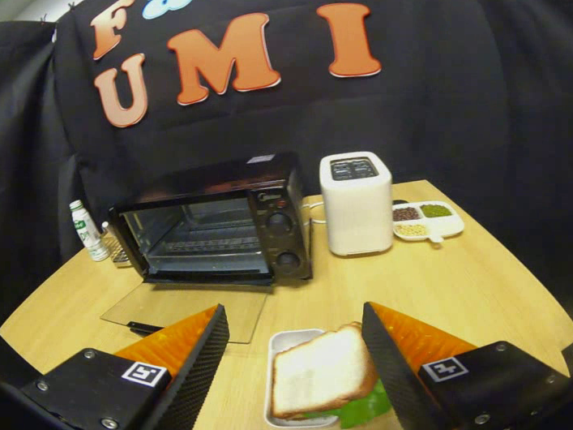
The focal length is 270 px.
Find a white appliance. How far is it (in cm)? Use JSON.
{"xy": [352, 172], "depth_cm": 42.8}
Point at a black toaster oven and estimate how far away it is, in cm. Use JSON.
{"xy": [212, 227], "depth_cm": 52.5}
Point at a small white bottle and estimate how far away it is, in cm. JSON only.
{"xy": [86, 229], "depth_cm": 52.0}
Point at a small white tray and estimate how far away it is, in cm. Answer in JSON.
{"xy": [284, 341], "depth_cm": 25.2}
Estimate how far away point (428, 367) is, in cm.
6.4
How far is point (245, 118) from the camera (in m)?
0.750
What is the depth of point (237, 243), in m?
0.451
